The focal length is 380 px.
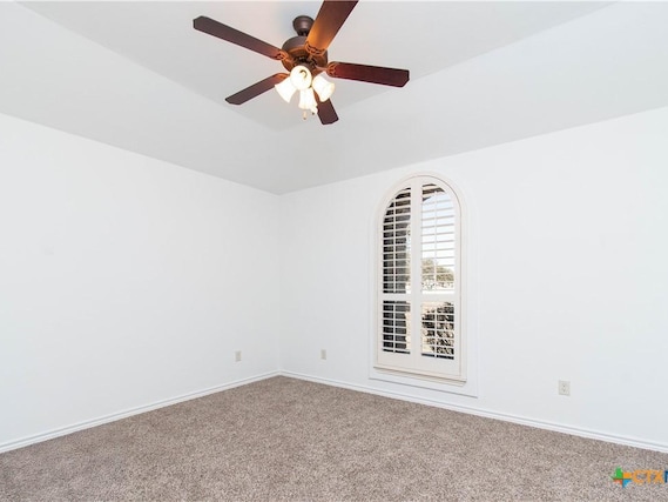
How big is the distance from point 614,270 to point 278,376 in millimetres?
3607

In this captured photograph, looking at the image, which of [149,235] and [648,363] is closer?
[648,363]

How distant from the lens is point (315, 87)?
199 cm

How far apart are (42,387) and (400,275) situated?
3.10 meters

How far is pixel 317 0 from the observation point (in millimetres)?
2018

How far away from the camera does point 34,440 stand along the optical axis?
2766mm

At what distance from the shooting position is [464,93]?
2.90 metres

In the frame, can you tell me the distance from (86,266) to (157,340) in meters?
0.93

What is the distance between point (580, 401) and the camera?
2.85m

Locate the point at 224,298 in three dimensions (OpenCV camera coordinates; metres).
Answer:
(-1.21, 0.52, 4.25)

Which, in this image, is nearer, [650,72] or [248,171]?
[650,72]

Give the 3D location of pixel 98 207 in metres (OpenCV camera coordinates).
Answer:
(-1.97, -0.36, 3.22)

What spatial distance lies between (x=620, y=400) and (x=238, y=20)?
3537 mm

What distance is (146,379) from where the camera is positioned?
3.48 meters

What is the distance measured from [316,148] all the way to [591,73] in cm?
233

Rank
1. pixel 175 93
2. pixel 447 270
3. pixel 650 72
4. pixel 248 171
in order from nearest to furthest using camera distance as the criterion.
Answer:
1. pixel 650 72
2. pixel 175 93
3. pixel 447 270
4. pixel 248 171

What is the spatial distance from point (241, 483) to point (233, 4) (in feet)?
8.84

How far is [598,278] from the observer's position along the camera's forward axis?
284 centimetres

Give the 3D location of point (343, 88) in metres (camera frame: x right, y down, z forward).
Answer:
(0.07, -1.24, 2.94)

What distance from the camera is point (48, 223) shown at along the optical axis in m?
2.92

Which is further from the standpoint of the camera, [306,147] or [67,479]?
[306,147]

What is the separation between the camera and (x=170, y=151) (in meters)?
3.60

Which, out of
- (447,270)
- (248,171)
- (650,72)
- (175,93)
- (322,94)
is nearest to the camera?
(322,94)
